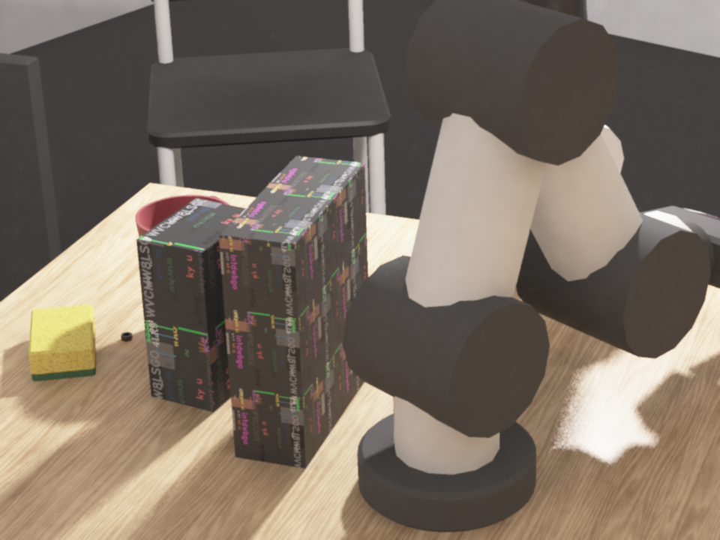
> I'd like the distance from the camera to the surface at (209, 350). Answer in a sentence.
The camera is 1.44 meters from the surface at (209, 350).
> In this photo, does the sponge located at (62, 343) lie less than 0.7 meters from the point the shot was taken from? Reply YES or NO.
NO
> Camera distance of the box located at (293, 307)? Answer in a sentence.
The box located at (293, 307) sits about 1.32 meters away.
> is the camera less than 3 meters away from the surface at (497, 445)
Reply YES or NO.
YES
> Could you tell me how far apart the surface at (209, 350) and the sponge located at (62, 343) really are? Answer in a sentence.
I'd say 0.16 meters.
> Is the camera more than 9.5 meters away from the surface at (710, 46)? Reply YES or NO.
NO
> Estimate the true distance between the box located at (293, 307) and the surface at (10, 56). Tell me briefly.
~1.76 meters
> How far is the surface at (10, 56) from me, looking through this camera? Answer in a sentence.
It's roughly 2.95 meters from the lens.
